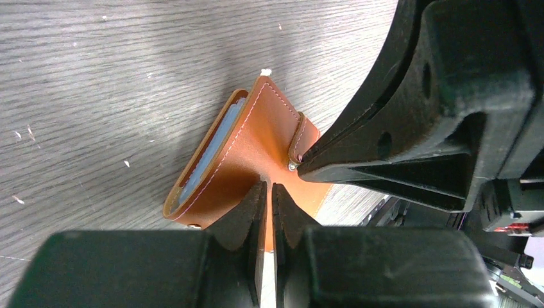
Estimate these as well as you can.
**Question:** Within 10 mm, is the end effector aimed at the brown leather cover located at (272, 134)? Return a boolean.
**Answer:** false

**Question:** how far in front of the tool tip is the brown leather cover, along the approach
Give it in millimetres.
**Answer:** 20

